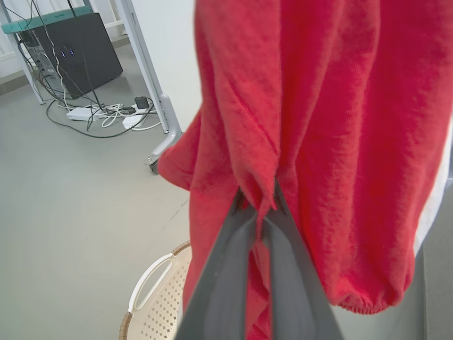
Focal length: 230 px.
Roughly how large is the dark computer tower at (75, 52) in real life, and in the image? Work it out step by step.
Physical span ≈ 54.3 cm
Endpoints: (38, 68), (109, 39)
Span in pixels = √((109 - 38)² + (68 - 39)²) = 77 px
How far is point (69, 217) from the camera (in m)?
0.761
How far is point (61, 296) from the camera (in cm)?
56.0
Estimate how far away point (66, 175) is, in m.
0.933
